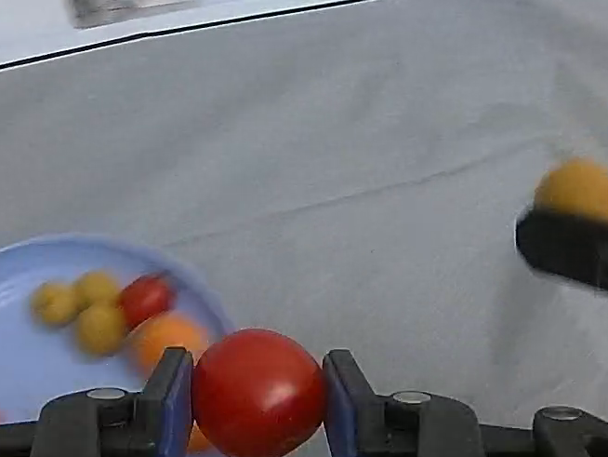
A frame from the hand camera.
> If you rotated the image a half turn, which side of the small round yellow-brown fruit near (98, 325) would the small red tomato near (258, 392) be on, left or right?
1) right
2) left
2)
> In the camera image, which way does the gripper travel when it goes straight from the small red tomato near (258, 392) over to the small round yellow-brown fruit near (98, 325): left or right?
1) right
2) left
2)
